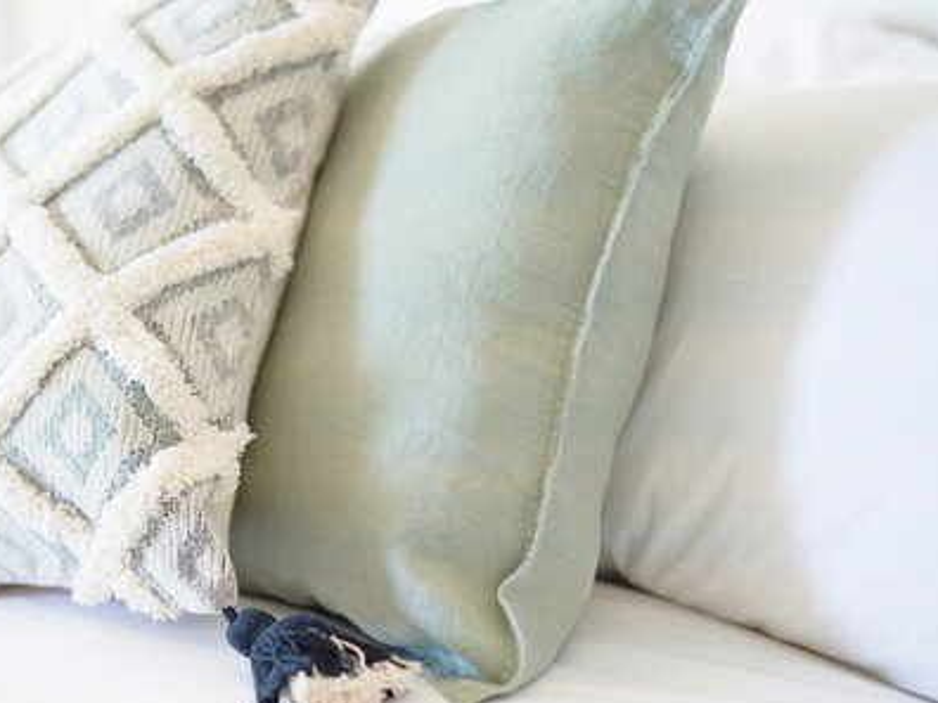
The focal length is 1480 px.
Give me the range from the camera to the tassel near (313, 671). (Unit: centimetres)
75.8
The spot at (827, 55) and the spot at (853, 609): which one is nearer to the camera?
spot at (853, 609)
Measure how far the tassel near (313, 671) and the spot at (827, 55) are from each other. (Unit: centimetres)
58.3
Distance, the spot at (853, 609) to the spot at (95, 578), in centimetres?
41.1
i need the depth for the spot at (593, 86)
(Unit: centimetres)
81.0
